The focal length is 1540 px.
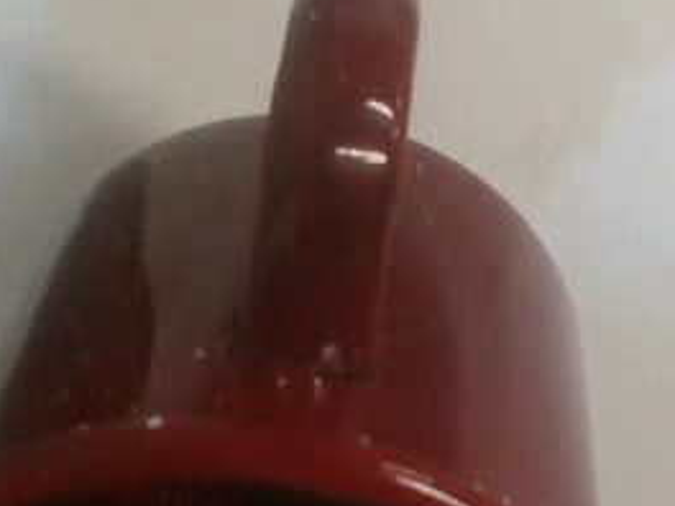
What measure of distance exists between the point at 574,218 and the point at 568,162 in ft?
0.036

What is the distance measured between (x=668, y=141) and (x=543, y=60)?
29 millimetres

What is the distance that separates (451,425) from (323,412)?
0.014 metres

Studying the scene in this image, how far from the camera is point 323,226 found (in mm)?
141

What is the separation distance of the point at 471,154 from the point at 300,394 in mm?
174

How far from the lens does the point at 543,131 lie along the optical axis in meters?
0.307

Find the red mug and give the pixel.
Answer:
[290, 415]

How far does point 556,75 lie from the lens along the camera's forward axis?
0.306m

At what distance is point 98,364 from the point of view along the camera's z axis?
149 mm

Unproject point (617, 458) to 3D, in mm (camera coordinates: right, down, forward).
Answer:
(57, 42, 311)

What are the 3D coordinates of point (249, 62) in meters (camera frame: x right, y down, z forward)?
(-0.017, -0.037, 0.304)

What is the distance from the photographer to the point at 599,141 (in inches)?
12.09

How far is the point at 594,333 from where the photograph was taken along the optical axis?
0.309 metres

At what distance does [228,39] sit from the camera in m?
0.304

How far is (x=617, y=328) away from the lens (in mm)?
309
